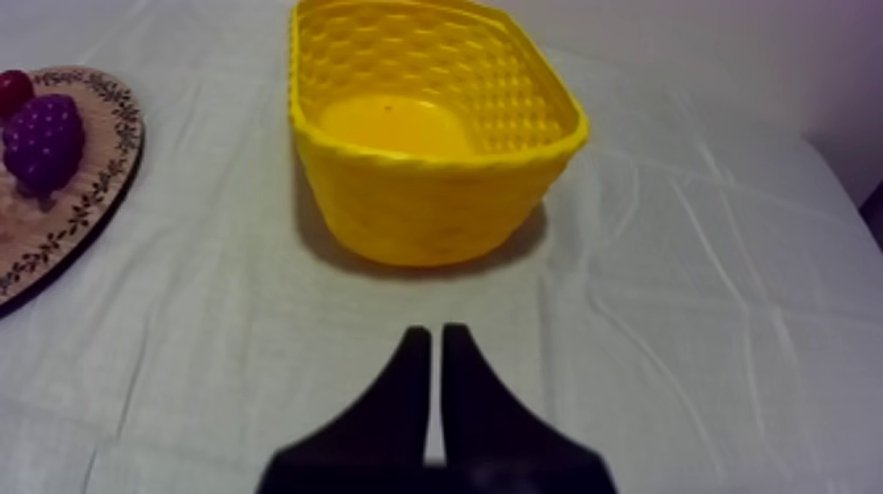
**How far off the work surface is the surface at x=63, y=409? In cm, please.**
0.0 cm

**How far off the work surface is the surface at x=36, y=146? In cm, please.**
4.3 cm

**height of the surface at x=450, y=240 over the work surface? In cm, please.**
3.6 cm

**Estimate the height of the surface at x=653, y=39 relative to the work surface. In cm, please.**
4.8 cm

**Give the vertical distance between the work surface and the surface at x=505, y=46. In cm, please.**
7.8 cm

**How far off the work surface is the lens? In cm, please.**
25.6 cm

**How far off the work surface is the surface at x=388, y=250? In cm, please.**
2.2 cm

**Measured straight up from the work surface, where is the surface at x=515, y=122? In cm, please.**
4.7 cm

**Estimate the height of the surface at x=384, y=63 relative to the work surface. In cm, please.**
3.5 cm

